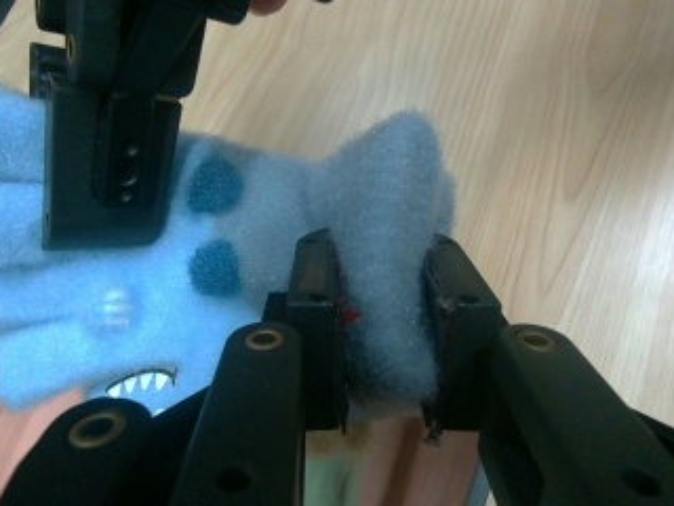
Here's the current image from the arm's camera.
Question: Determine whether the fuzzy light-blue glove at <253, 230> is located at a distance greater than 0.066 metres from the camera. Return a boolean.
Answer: True

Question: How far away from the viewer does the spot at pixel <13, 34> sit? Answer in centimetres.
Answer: 38.8 centimetres.

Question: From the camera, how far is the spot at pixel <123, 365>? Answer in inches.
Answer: 4.5 inches.

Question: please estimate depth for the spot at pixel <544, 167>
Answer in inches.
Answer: 9.0 inches.

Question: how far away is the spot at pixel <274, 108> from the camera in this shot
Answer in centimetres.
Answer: 28.6 centimetres.

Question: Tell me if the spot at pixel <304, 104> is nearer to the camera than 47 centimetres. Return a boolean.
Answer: True

